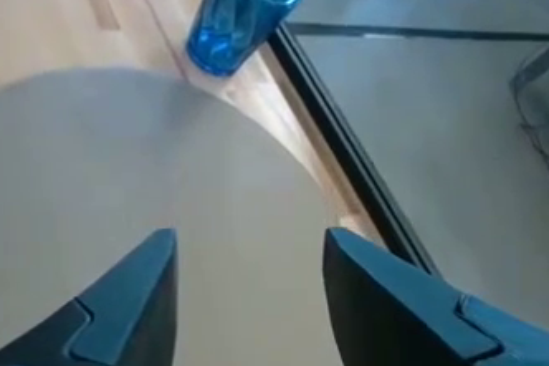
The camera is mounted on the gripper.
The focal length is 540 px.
tool tip to the cup: 42.2 cm
